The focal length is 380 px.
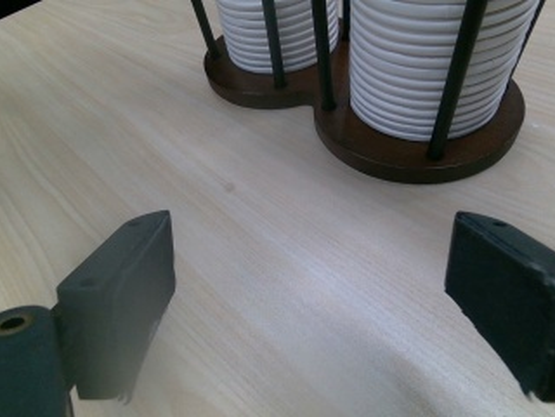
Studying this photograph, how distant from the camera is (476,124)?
176mm

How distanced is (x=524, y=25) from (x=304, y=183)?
11.3 cm

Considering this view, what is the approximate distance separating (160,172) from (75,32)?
0.785 feet

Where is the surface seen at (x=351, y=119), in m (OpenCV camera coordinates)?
(0.039, -0.047, 0.198)

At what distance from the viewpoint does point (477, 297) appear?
0.279ft

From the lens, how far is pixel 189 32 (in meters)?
0.317

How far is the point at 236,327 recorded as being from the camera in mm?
150

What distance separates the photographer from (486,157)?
0.566 feet

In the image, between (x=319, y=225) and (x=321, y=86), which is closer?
(x=319, y=225)

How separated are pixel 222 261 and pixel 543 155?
161 mm

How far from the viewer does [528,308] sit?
70mm

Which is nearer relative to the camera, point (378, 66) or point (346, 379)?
point (346, 379)

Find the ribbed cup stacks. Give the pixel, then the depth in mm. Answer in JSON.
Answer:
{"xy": [437, 59], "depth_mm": 148}

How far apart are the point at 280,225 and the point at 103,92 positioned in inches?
7.44

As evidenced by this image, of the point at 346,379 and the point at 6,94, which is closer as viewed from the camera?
the point at 346,379

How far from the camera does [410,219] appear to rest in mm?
169

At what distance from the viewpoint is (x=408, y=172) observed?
0.175 m

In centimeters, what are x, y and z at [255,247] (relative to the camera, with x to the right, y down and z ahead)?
(-1.0, 1.8, 17.2)
